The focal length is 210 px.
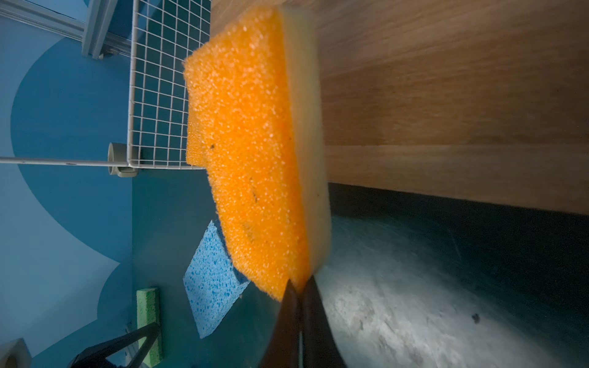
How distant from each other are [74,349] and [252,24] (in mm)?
826

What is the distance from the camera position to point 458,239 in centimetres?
10.1

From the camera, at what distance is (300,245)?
3.21 inches

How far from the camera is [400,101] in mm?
107

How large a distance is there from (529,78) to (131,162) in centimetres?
27.4

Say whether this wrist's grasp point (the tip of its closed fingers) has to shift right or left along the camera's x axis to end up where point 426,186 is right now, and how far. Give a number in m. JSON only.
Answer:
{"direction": "right", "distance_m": 0.063}

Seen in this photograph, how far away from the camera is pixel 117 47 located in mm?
539

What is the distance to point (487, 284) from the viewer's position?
94 millimetres

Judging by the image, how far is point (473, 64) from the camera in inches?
3.46

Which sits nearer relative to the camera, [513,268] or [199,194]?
[513,268]

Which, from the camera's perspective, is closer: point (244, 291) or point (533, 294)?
point (533, 294)

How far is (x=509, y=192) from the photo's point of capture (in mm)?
80

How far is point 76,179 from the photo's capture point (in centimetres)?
50.5

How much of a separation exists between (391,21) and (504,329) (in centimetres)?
14.7

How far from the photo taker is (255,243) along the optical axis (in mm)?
100

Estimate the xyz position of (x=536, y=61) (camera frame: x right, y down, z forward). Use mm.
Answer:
(89, -37, 76)

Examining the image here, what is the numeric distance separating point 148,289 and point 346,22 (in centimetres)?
53.2

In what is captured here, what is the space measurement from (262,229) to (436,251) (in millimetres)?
90

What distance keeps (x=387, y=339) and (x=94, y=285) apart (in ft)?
2.389

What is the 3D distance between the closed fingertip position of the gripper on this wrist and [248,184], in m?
0.048

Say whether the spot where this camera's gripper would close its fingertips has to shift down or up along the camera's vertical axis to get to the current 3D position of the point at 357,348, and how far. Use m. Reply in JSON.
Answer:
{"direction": "down", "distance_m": 0.059}

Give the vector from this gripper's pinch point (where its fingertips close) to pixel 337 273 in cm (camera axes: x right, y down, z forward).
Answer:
(3.0, 1.8, 5.0)

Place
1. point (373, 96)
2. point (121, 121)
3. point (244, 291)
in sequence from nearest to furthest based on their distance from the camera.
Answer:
1. point (373, 96)
2. point (244, 291)
3. point (121, 121)

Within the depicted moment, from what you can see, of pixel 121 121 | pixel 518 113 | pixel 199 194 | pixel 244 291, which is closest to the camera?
pixel 518 113

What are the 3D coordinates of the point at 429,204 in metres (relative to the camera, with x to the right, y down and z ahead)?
(0.071, 0.018, 0.109)

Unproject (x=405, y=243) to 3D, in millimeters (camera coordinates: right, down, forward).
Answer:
(61, 40, 116)

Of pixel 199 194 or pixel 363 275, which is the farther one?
pixel 199 194
